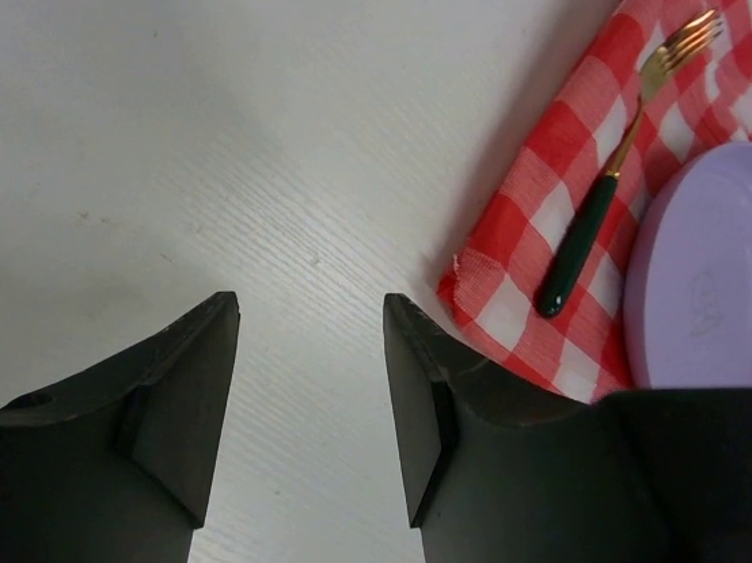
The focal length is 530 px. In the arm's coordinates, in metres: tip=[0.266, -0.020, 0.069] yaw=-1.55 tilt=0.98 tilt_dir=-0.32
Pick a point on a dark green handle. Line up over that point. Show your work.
Dark green handle: at (606, 197)
Spot straight below the gripper: (247, 288)
Offset right in the picture ≈ 0.180 m
Offset up in the picture ≈ 0.041 m
Picture right, in the arm's axes = (cos(yaw), sin(yaw)) = (cos(-1.55), sin(-1.55)) = (0.021, -1.000)
Picture up, in the arm's axes = (-sin(yaw), cos(yaw)) = (1.000, 0.021)
Move = offset right * picture right + offset up * picture up = 0.180 * (0.021, -1.000) + 0.041 * (1.000, 0.021) = (0.045, -0.179) m
Goal = tip + move = (0.266, -0.020) + (0.045, -0.179) = (0.311, -0.199) m
Length of the move = sqrt(0.045^2 + (-0.179)^2) = 0.185 m
Lined up to begin with (within 0.02 m)? 0.185 >= 0.02, so no
